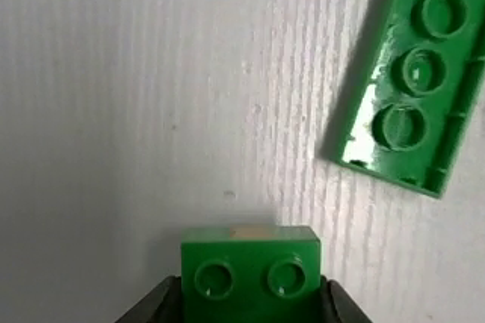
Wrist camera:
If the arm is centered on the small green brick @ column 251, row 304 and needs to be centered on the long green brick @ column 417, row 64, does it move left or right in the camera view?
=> right
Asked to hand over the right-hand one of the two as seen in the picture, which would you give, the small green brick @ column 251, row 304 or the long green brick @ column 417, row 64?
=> the long green brick
